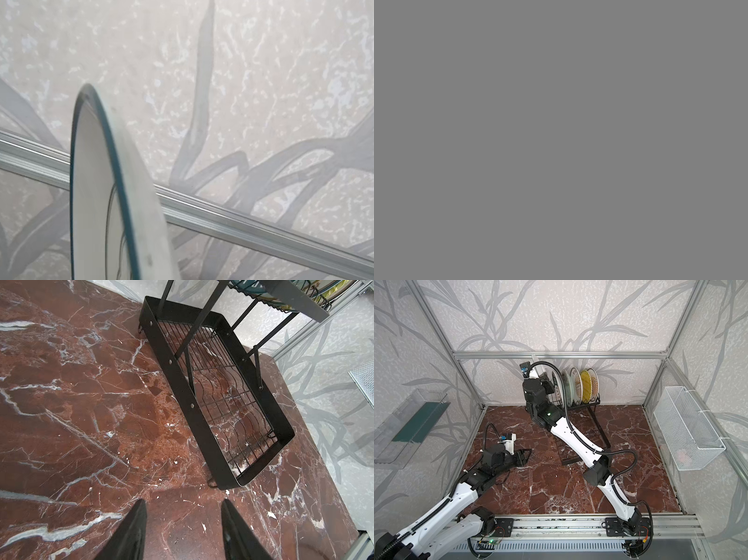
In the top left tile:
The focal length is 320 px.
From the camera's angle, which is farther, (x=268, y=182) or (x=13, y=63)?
(x=268, y=182)

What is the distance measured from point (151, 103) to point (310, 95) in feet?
0.610

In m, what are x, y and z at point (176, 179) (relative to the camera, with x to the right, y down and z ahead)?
(-0.014, 0.048, 0.403)

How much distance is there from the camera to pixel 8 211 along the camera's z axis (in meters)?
0.389

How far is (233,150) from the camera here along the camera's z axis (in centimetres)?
40.2

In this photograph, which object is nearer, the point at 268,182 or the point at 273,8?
the point at 273,8

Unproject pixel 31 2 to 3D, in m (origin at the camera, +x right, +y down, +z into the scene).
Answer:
(-0.150, -0.120, 0.340)

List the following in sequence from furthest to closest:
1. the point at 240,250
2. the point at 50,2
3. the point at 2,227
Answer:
the point at 240,250 → the point at 2,227 → the point at 50,2

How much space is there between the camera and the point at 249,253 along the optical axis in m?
0.446

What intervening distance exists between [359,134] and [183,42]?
243mm

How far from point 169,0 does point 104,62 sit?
87mm

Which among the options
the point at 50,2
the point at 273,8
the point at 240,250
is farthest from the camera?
the point at 240,250

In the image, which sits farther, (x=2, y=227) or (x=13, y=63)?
(x=2, y=227)

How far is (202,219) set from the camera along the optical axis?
38.5 centimetres

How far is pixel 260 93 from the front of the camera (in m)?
0.388

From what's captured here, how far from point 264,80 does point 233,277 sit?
0.261 meters

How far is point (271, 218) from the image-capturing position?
0.433m

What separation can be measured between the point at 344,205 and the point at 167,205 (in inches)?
9.88

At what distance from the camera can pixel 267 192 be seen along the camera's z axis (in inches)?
16.59

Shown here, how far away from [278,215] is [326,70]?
0.584ft

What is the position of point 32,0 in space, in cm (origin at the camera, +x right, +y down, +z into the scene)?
(-14.8, -12.1, 33.9)

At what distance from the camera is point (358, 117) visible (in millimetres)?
407

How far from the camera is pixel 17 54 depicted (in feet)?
1.145
